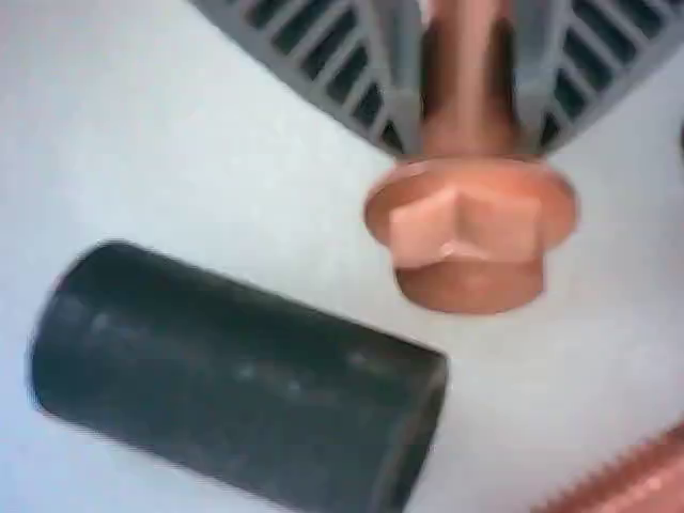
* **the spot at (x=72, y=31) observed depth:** 3.8 in.
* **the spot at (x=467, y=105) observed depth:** 3.4 in.
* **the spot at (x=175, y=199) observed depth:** 4.4 in.
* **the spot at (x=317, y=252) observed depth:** 4.6 in.
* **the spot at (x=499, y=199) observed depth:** 3.3 in.
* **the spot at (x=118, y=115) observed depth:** 4.1 in.
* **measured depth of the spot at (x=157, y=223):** 4.5 in.
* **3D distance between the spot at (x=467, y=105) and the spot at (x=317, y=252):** 1.9 in.
